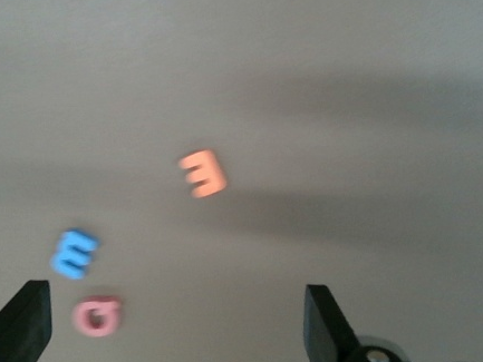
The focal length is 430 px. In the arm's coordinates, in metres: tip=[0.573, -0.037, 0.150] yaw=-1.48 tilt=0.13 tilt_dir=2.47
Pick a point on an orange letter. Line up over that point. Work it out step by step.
Orange letter: at (205, 173)
Going straight down, the gripper lands at: (209, 191)
Offset right in the image ≈ -0.003 m
Offset up in the image ≈ 0.013 m
Image right, in the arm's axes = (cos(yaw), sin(yaw)) = (cos(-1.48), sin(-1.48)) = (0.091, -0.996)
Image up, in the arm's axes = (-sin(yaw), cos(yaw)) = (0.996, 0.091)
Move = offset right × image right + offset up × image up = -0.003 × (0.091, -0.996) + 0.013 × (0.996, 0.091) = (0.013, 0.004) m
New position = tip + move = (0.573, -0.037) + (0.013, 0.004) = (0.586, -0.033) m
Length of the move = √(0.013² + 0.004²) = 0.014 m
Lined up to begin with (within 0.02 m)? 0.014 < 0.02, so yes
